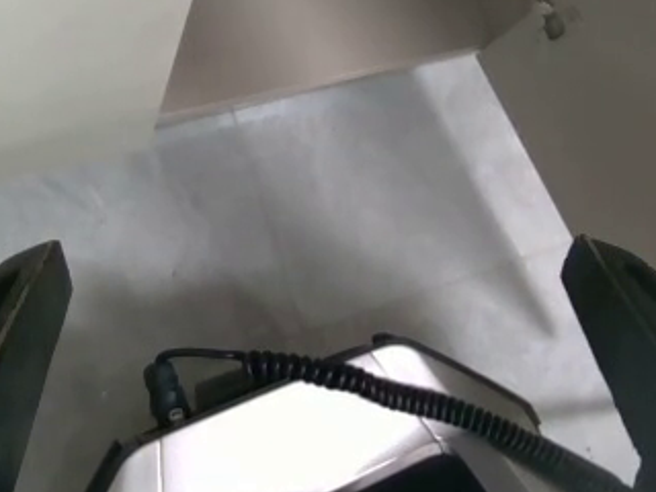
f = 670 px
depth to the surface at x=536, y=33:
71.1 cm.
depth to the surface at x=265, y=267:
76.1 cm.
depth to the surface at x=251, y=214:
76.8 cm.
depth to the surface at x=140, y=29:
39.2 cm.
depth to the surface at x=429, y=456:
52.4 cm.
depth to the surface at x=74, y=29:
36.2 cm.
